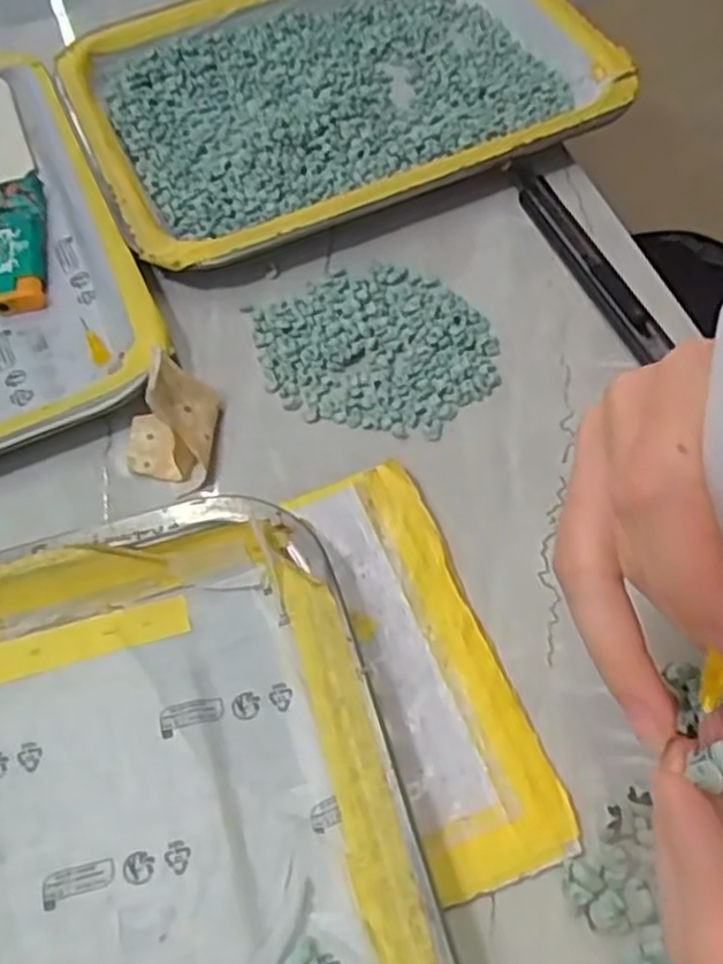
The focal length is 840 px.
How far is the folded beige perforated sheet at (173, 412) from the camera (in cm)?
34.0
